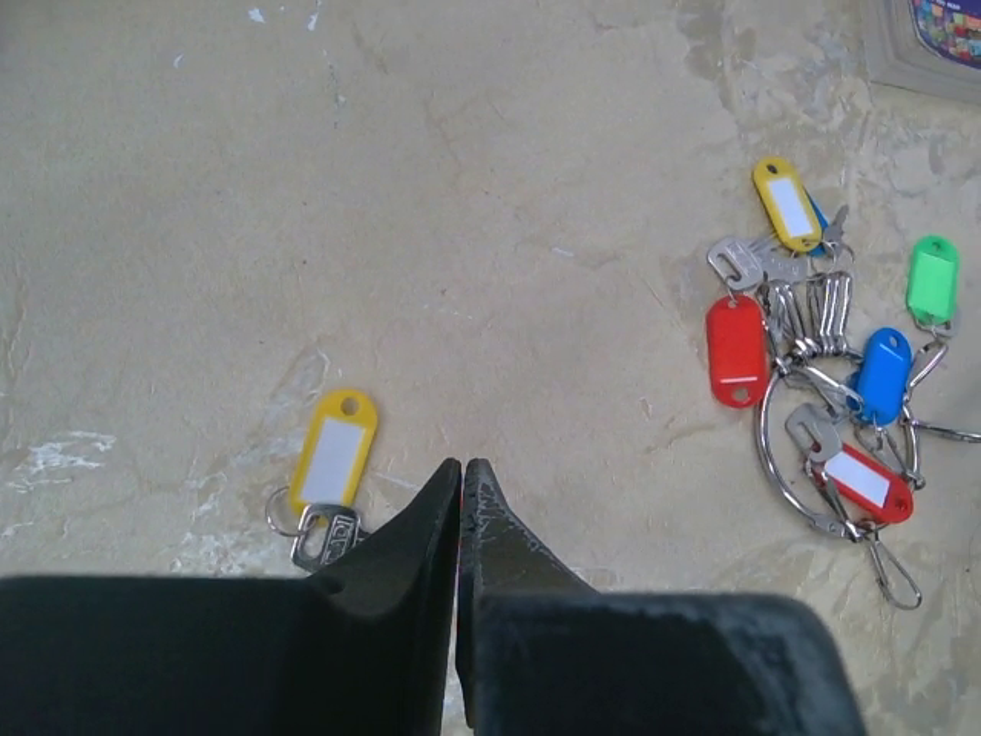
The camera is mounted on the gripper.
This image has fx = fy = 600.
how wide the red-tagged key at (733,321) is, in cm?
2.2 centimetres
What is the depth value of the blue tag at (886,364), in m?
0.266 metres
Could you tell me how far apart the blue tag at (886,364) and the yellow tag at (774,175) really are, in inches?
3.9 inches
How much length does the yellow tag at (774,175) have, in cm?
4.8 centimetres
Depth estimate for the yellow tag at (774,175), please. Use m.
0.278 metres
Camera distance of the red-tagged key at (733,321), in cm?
25.3 centimetres
